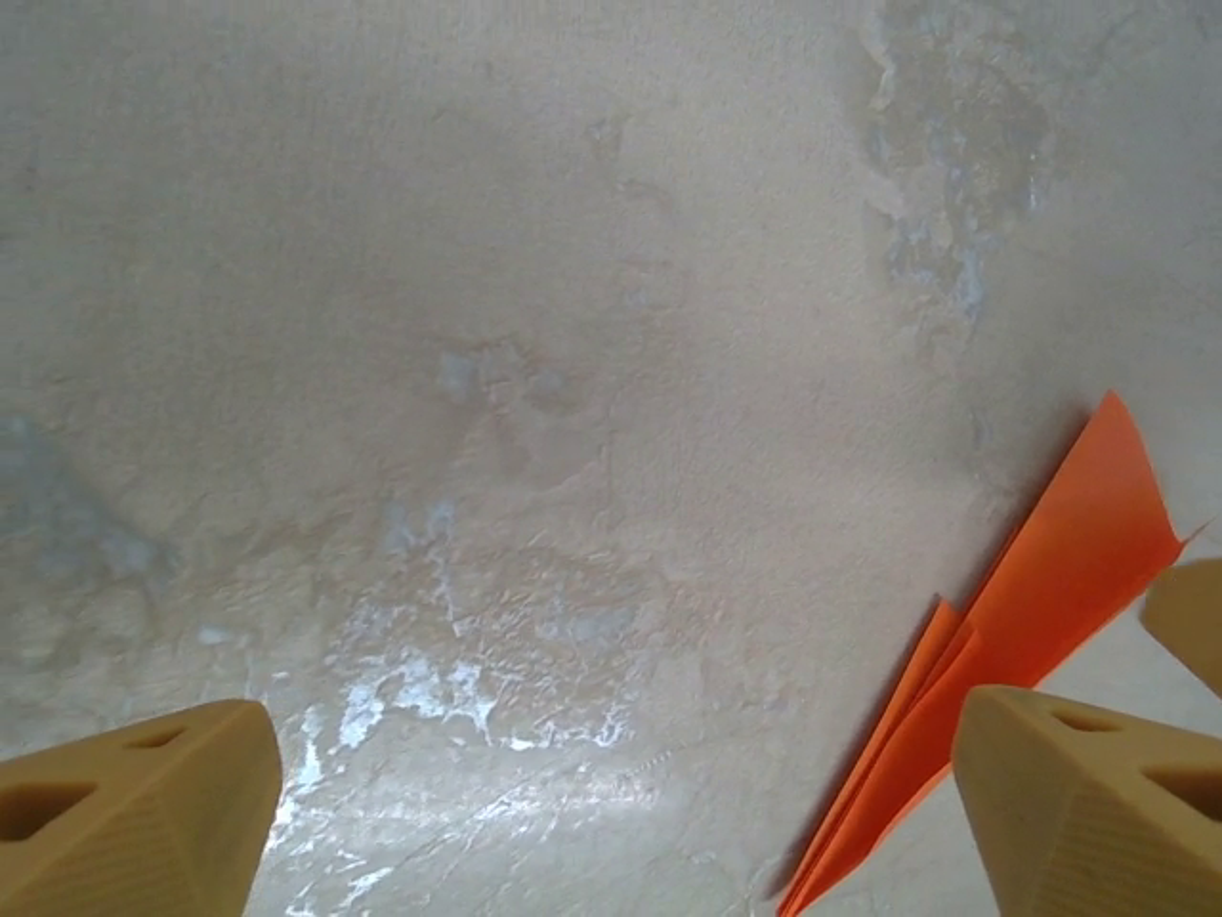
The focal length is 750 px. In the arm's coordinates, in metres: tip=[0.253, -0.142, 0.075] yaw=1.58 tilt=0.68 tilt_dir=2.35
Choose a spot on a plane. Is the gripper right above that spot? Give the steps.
Plane: pixel (1041, 612)
Spot straight below the gripper: (450, 624)
Offset right in the picture ≈ 0.196 m
Offset up in the picture ≈ -0.016 m
Picture right, in the arm's axes = (cos(yaw), sin(yaw)) = (cos(1.58), sin(1.58)) = (-0.009, 1.000)
Picture up, in the arm's axes = (-sin(yaw), cos(yaw)) = (-1.000, -0.009)
Move = offset right × picture right + offset up × picture up = 0.196 × (-0.009, 1.000) + (-0.016) × (-1.000, -0.009) = (0.014, 0.196) m
Goal = tip + move = (0.253, -0.142) + (0.014, 0.196) = (0.267, 0.054) m
Length of the move = √(0.014² + 0.196²) = 0.196 m
Lined up (within 0.02 m)? 0.196 ≥ 0.02, so no
